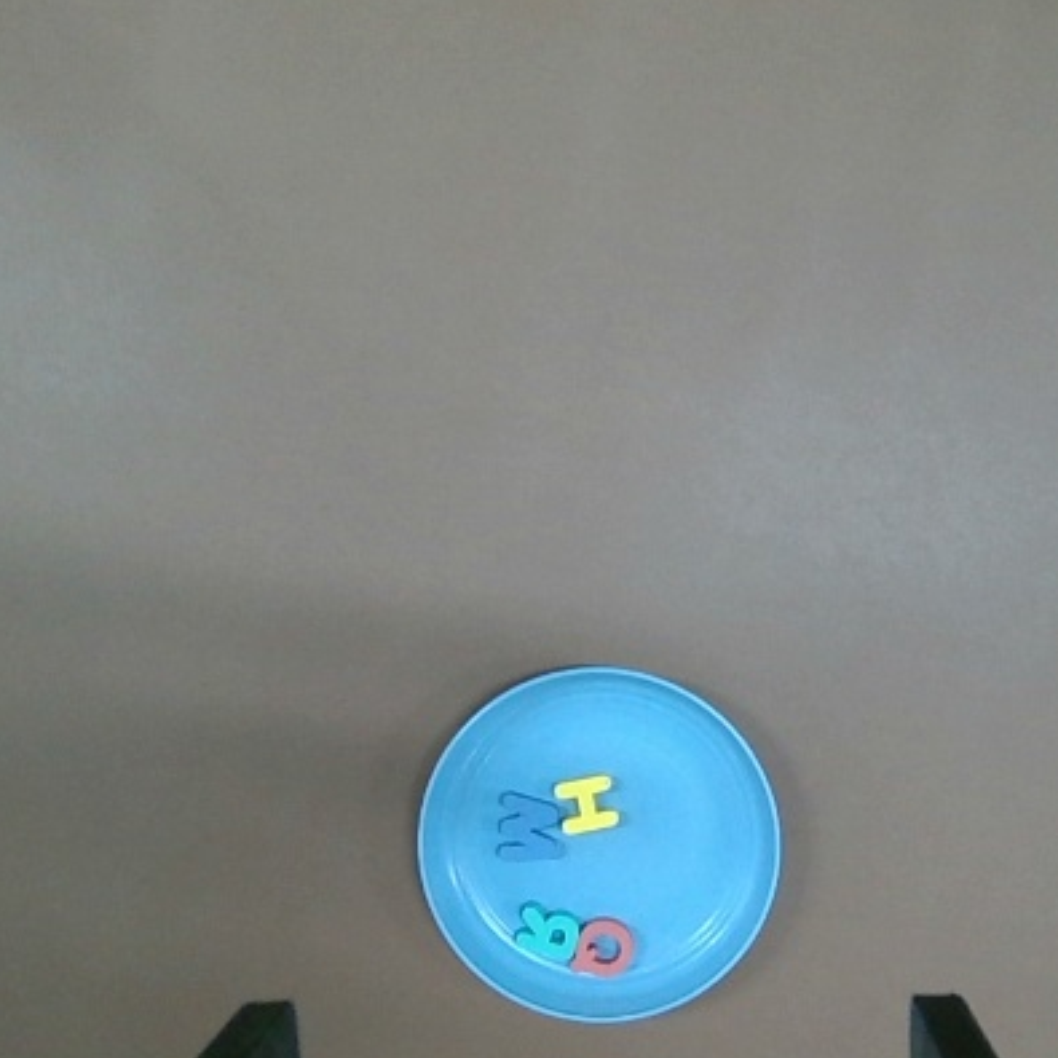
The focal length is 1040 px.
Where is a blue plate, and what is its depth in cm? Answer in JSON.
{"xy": [601, 842], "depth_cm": 58.2}
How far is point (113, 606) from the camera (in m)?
0.58
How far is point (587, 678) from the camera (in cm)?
56.2
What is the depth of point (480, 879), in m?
0.58
